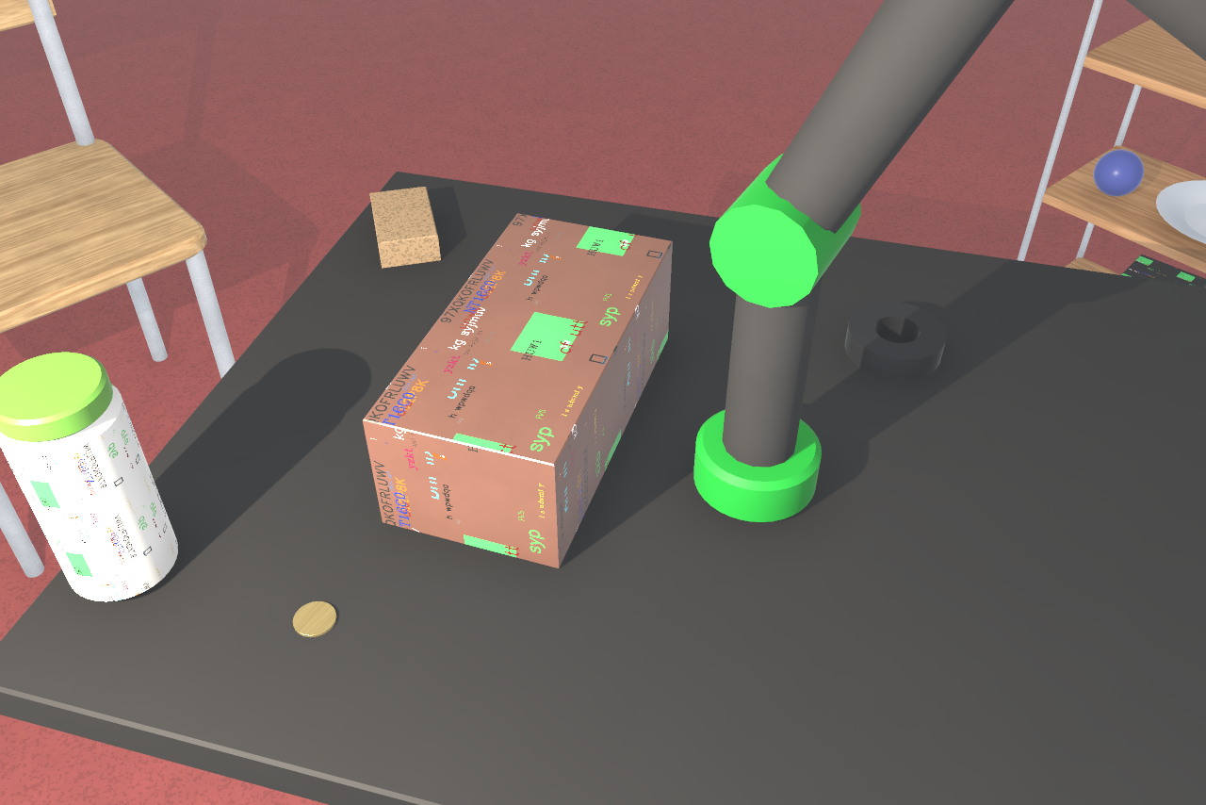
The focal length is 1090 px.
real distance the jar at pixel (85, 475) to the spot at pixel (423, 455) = 0.173 m
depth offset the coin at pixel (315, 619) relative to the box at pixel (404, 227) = -0.266 m
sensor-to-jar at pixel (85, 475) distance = 0.555 m
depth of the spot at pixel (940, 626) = 0.608 m
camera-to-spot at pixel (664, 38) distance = 3.264 m
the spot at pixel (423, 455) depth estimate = 0.614 m
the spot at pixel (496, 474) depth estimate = 0.604 m
